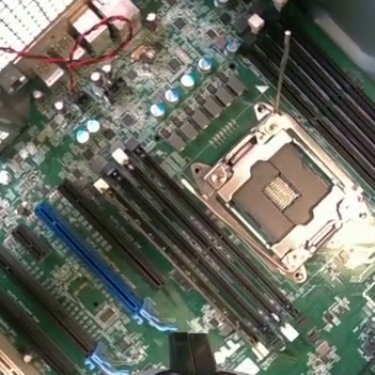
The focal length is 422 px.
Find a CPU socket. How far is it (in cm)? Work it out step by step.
Location: (283, 192)
Edge pixels: (234, 146), (327, 240)
Span in the image = √((327 − 234)² + (240 − 146)²) = 132 px
Actual span ≈ 8.3 cm
Distance from the camera = focal length × actual span ÷ span in the image = 422 × 8.3 ÷ 132 = 26.5 cm
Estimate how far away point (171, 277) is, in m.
0.269
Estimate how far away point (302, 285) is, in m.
0.268
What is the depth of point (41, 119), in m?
0.270
